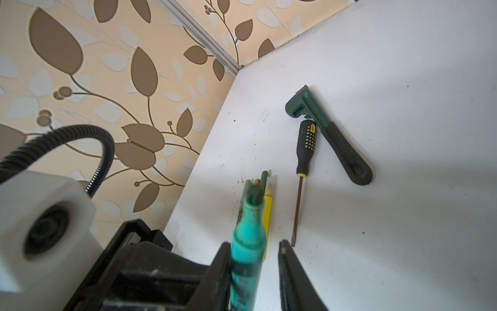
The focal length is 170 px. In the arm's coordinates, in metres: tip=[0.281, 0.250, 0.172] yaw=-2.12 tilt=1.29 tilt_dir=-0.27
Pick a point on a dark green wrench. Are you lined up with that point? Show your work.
Dark green wrench: at (309, 107)
Where the gripper would land if lowered vertically: (357, 279)
Error right in the picture ≈ 0.015 m, ignoring height (the point only appears left of the landing spot because of the viewpoint)
Error up in the picture ≈ 0.245 m
Picture right, in the arm's axes = (cos(yaw), sin(yaw)) = (cos(-2.12), sin(-2.12)) = (-0.522, -0.853)
Picture up, in the arm's axes = (-sin(yaw), cos(yaw)) = (0.853, -0.522)
Move = error right × picture right + error up × picture up = 0.015 × (-0.522, -0.853) + 0.245 × (0.853, -0.522) = (0.201, -0.141) m
Goal = tip + move = (0.281, 0.250) + (0.201, -0.141) = (0.482, 0.109) m
Length of the move = √(0.201² + (-0.141)²) = 0.246 m
Lined up (within 0.02 m)? 0.246 ≥ 0.02, so no
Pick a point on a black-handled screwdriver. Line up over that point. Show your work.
Black-handled screwdriver: at (306, 145)
Where the gripper would land if lowered vertically: (357, 279)
Error right in the picture ≈ -0.007 m
Error up in the picture ≈ 0.166 m
Picture right, in the arm's axes = (cos(yaw), sin(yaw)) = (cos(-2.12), sin(-2.12)) = (-0.522, -0.853)
Picture up, in the arm's axes = (-sin(yaw), cos(yaw)) = (0.853, -0.522)
Move = error right × picture right + error up × picture up = -0.007 × (-0.522, -0.853) + 0.166 × (0.853, -0.522) = (0.145, -0.081) m
Goal = tip + move = (0.281, 0.250) + (0.145, -0.081) = (0.426, 0.169) m
Length of the move = √(0.145² + (-0.081)²) = 0.166 m
Lined up before moving (within 0.02 m)? 0.166 ≥ 0.02, so no
